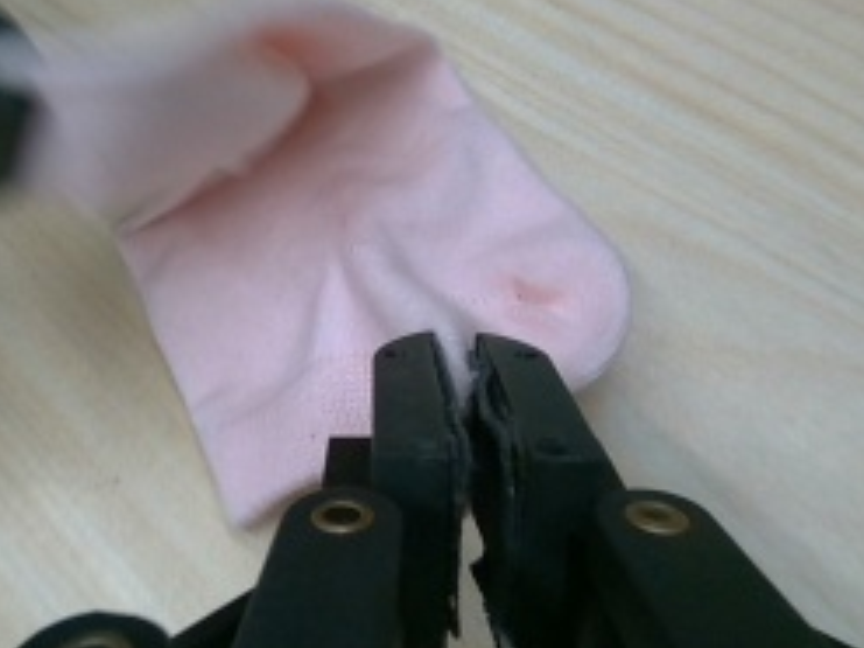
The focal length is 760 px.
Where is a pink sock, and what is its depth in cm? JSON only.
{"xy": [341, 218], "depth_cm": 13.3}
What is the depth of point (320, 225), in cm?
13.7
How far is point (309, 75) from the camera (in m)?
0.137
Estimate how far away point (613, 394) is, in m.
0.131
